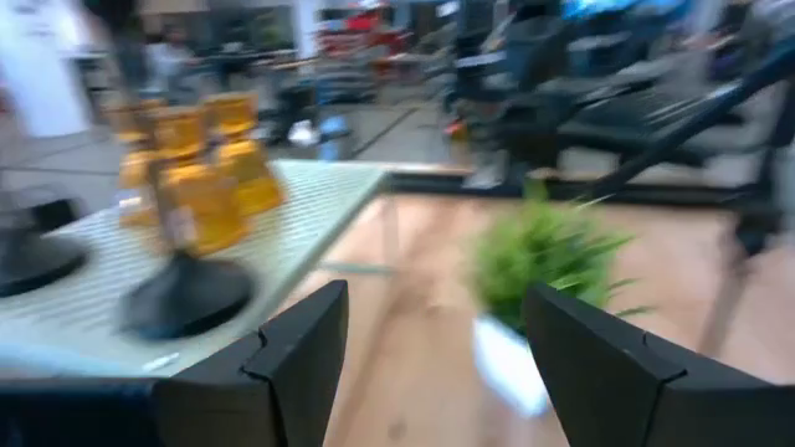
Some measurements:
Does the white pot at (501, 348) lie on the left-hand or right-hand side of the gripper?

Right

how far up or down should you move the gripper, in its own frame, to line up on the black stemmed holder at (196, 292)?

4.4 cm down

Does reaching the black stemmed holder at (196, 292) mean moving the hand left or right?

Left

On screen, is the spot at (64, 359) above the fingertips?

Nope

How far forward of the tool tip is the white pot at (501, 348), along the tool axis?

Around 15.1 cm

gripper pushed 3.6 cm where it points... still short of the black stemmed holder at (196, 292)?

Yep

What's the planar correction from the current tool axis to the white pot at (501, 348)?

6.3 cm right / 12.9 cm down

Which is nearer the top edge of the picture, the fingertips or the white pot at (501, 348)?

The fingertips

